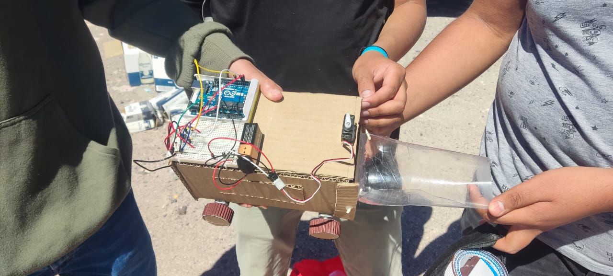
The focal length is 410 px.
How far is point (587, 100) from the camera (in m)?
0.407
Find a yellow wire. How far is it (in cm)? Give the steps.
Location: (200, 92)
Endpoints: (195, 59), (197, 126)
Size in the image = √((197 - 195)² + (126 - 59)²) = 67 px
Real size ≈ 8.3 cm
Depth = focal length · real size / size in the image = 410 · 8.3 / 67 = 50.8 cm
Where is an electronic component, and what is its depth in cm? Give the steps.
Location: (205, 139)
Endpoints: (174, 149), (242, 132)
Size in the image = √((242 - 174)² + (149 - 132)²) = 70 px
Real size ≈ 8.0 cm
Depth = focal length · real size / size in the image = 410 · 8.0 / 70 = 46.9 cm
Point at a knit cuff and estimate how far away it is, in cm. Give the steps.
Location: (202, 50)
Endpoints: (166, 69), (231, 34)
Size in the image = √((231 - 166)² + (69 - 34)²) = 74 px
Real size ≈ 9.9 cm
Depth = focal length · real size / size in the image = 410 · 9.9 / 74 = 54.9 cm
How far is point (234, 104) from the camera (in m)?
0.490
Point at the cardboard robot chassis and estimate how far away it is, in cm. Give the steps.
Location: (293, 164)
Endpoints: (196, 199), (358, 134)
Size in the image = √((358 - 196)² + (199 - 134)²) = 175 px
Real size ≈ 20.4 cm
Depth = focal length · real size / size in the image = 410 · 20.4 / 175 = 47.8 cm
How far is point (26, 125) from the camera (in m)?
0.433
